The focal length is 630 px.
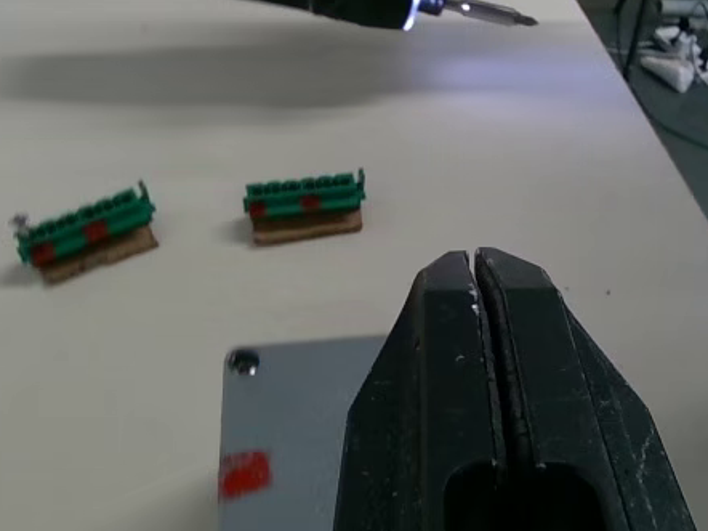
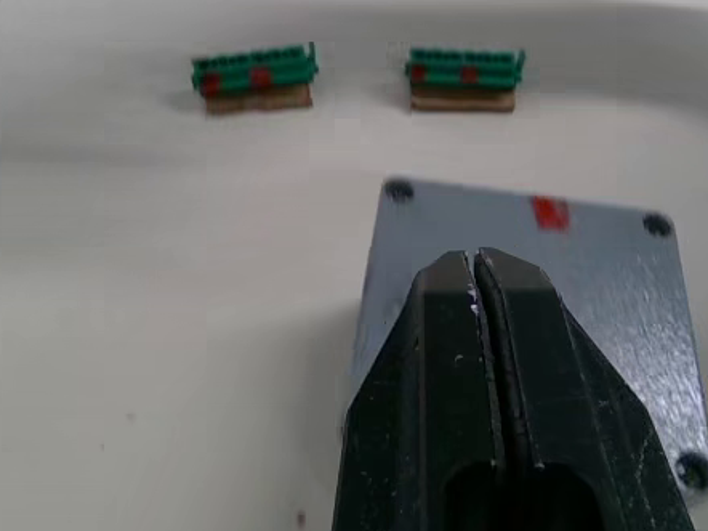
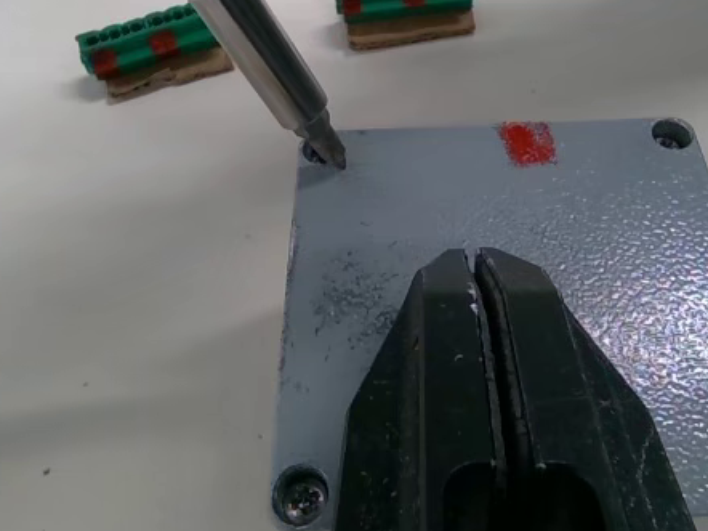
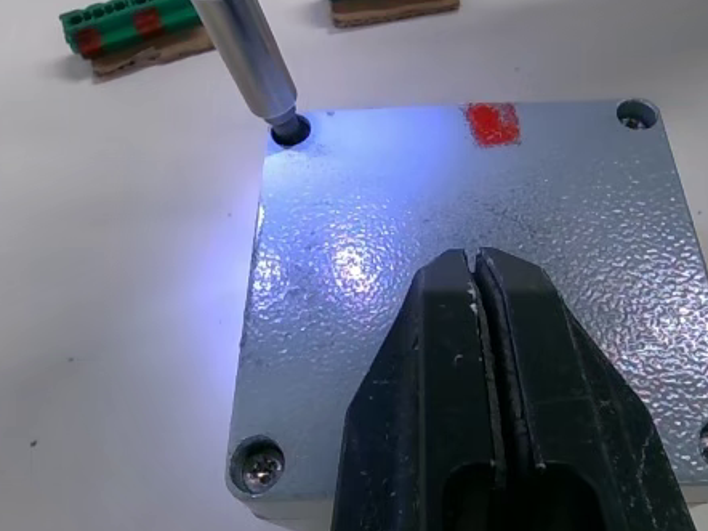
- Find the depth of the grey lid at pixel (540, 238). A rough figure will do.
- 11 cm
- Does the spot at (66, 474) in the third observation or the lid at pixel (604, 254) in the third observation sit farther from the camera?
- the spot at (66, 474) in the third observation
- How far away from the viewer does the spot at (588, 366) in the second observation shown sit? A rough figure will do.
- 7 cm
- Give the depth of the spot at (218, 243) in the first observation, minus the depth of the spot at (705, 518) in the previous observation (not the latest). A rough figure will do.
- 17 cm
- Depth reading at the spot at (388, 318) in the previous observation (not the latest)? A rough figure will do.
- 9 cm
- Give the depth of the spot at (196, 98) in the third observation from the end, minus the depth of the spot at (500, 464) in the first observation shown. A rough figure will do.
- 18 cm
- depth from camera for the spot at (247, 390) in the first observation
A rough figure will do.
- 17 cm
